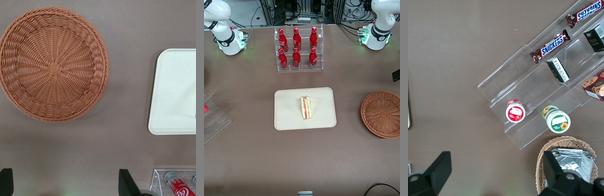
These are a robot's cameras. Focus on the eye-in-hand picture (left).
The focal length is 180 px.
<question>to point at the basket at (52, 63) how must the gripper move in left right and up down
Report lengths in cm.</question>
<answer>6 cm left; 13 cm up</answer>
<question>Need depth of the basket at (52, 63) from the camera. Report lengths in cm.</question>
<answer>Approximately 50 cm</answer>
